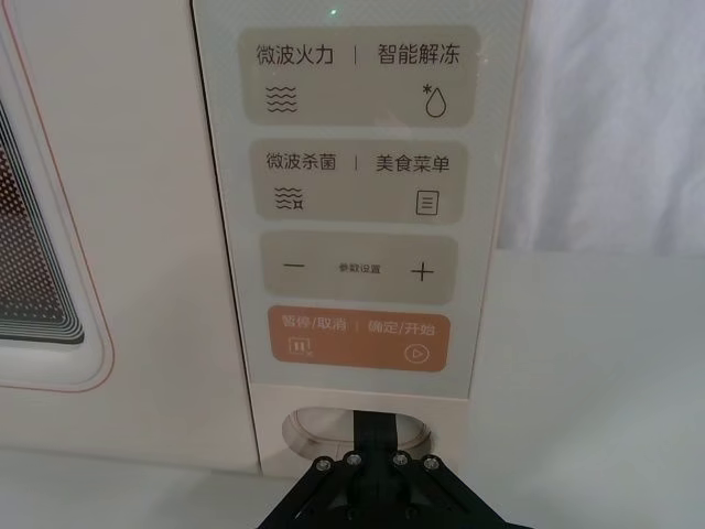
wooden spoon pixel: Not in frame
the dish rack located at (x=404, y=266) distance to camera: Not in view
range to the button located at (x=321, y=428): 16.5cm
depth to the orange key located at (x=359, y=338): 14.2cm
